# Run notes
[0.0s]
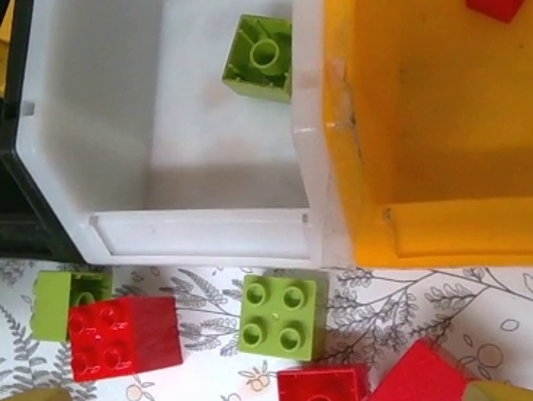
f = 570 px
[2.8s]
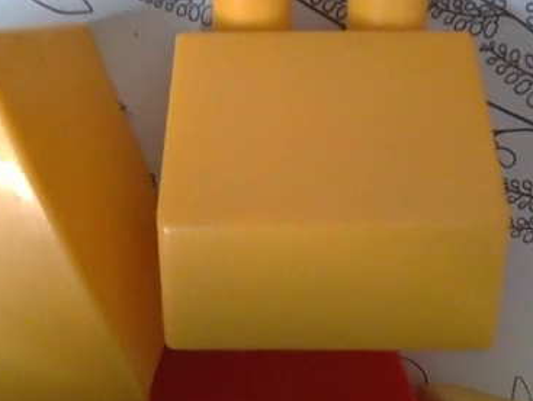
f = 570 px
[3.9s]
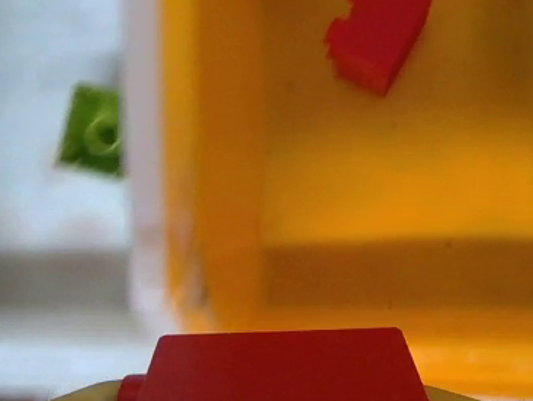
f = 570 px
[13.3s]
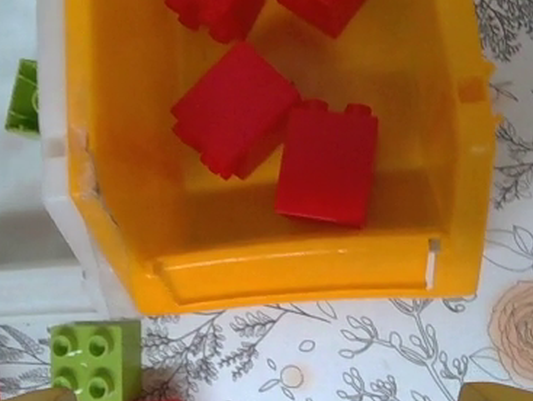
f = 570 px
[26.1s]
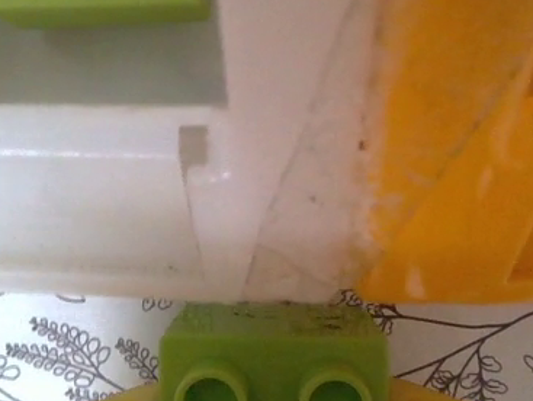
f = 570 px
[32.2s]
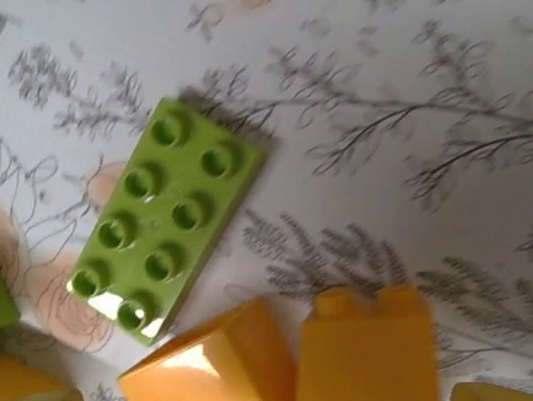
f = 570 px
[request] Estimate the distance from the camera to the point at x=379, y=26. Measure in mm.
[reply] 147
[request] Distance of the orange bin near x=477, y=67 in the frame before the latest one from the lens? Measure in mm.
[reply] 37
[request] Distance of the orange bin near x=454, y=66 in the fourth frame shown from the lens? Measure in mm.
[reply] 151
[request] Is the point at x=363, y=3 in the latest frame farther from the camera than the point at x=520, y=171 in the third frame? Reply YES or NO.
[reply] NO.
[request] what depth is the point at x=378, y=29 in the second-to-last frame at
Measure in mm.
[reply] 36
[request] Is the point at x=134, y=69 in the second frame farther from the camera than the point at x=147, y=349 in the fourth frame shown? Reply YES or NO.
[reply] NO.
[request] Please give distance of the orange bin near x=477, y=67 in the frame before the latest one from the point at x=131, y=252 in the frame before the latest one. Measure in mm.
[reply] 39
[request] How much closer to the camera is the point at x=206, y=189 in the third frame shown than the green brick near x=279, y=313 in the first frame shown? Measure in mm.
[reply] 82
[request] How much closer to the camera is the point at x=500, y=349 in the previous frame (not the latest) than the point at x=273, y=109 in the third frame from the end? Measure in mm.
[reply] 110
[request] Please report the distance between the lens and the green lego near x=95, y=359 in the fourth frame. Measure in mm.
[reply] 222
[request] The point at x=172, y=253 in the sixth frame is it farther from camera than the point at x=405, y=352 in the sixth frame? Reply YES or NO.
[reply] YES.
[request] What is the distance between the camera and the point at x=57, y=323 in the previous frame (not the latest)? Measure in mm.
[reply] 99
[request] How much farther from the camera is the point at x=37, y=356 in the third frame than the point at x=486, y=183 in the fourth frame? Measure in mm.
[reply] 33
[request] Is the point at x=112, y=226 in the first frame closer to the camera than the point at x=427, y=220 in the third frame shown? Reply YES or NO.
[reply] NO.
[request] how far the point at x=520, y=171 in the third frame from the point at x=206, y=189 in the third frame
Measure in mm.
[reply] 116
